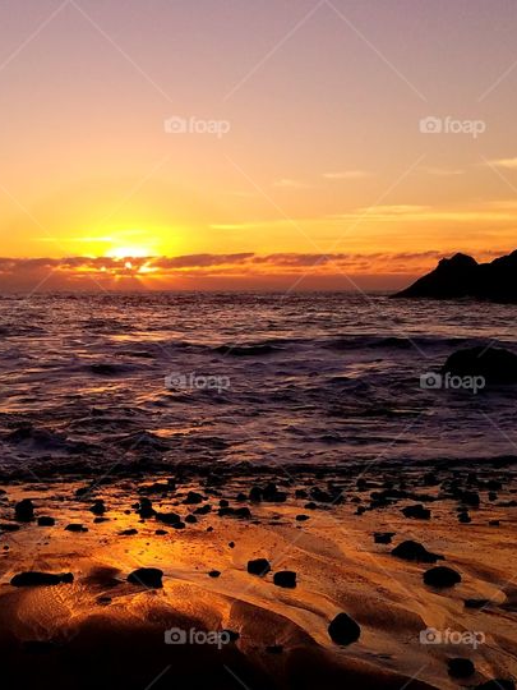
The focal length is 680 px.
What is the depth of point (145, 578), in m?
5.916
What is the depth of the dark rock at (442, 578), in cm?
609.6
